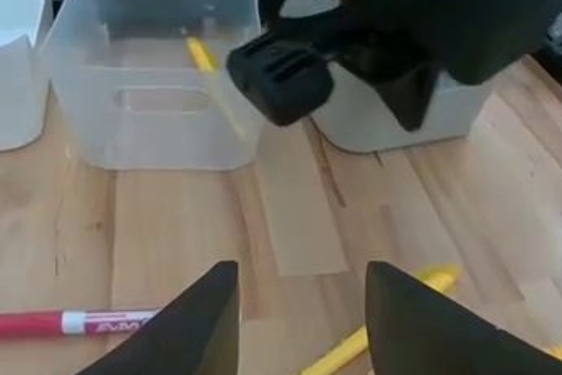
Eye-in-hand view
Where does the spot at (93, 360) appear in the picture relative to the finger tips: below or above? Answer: Below.
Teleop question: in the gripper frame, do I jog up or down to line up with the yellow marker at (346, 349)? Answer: Down.
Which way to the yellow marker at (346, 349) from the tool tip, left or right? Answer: Right.
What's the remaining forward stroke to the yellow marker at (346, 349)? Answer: 4.8in.
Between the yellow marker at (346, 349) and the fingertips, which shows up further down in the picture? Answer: The yellow marker at (346, 349).
